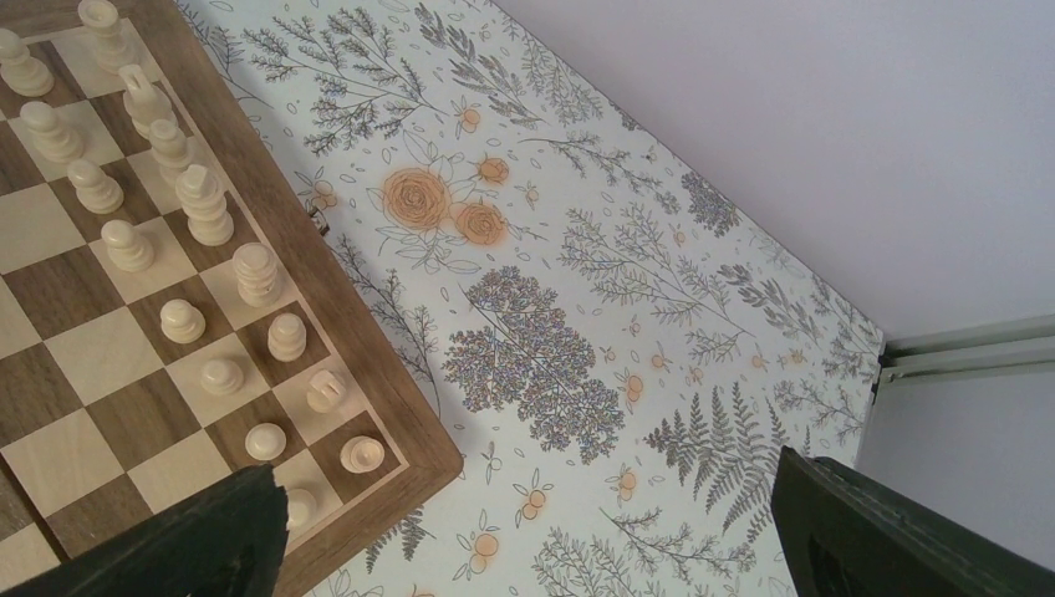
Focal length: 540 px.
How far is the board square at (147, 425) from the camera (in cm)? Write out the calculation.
Physical size ≈ 3.0 cm
Edges: (125, 387), (162, 450)
Size in the image = √((162 - 125)² + (450 - 387)²) = 73 px
Depth = focal length × physical size / size in the image = 540 × 3.0 / 73 = 22.2 cm
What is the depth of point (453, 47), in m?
0.349
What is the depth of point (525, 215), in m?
0.340
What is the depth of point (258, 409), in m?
0.233
